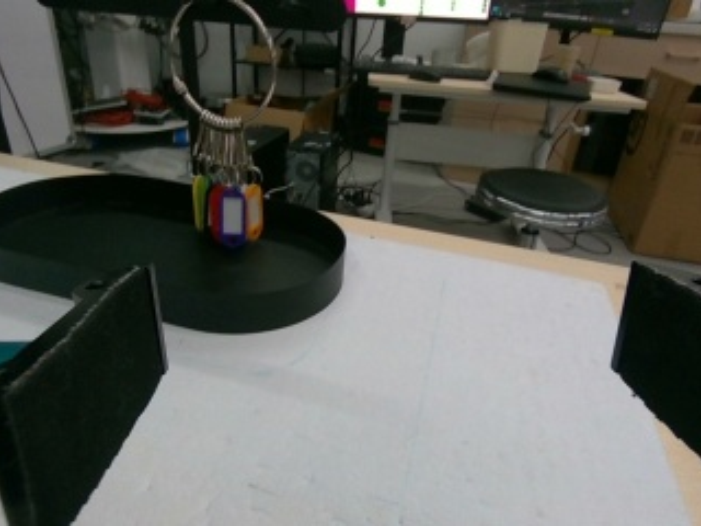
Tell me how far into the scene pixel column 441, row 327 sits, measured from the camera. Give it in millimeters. 322
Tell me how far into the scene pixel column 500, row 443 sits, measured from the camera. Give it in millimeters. 239
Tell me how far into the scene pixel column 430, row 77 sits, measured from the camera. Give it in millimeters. 1443
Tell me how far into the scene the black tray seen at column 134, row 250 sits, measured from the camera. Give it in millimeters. 378
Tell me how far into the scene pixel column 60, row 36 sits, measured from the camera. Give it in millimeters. 2615
